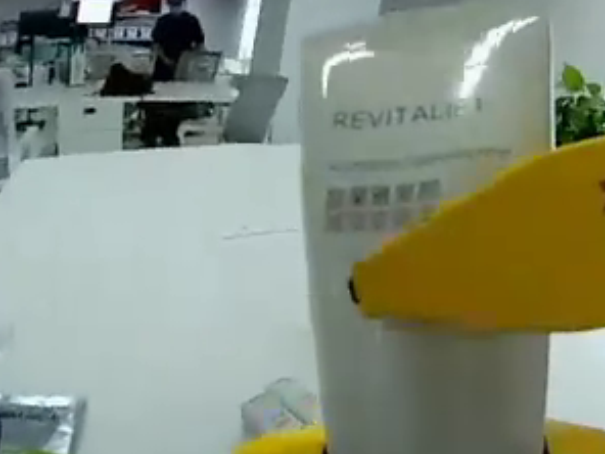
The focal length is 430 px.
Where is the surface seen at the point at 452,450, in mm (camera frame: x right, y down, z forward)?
(25, 41, 67)

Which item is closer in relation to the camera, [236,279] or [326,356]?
[326,356]

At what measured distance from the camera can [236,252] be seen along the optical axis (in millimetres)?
588

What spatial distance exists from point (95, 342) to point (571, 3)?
294.4cm

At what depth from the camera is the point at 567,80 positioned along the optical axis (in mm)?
982

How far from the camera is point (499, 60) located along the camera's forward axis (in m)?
0.067

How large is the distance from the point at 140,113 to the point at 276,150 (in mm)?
1688

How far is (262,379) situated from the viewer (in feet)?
1.186

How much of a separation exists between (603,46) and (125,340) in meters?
2.728

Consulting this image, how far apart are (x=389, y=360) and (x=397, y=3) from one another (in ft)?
13.641

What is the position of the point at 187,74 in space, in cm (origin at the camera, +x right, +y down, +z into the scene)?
(-110.2, -131.3, 361.4)

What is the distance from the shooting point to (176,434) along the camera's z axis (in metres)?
0.295

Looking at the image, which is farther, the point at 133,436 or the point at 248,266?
the point at 248,266

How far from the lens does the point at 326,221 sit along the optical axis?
7.8cm

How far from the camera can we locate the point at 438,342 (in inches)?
2.69

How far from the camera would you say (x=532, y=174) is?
4.8 centimetres

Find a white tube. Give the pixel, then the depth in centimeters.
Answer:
[422, 352], 7.0 centimeters

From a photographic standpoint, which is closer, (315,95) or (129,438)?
(315,95)
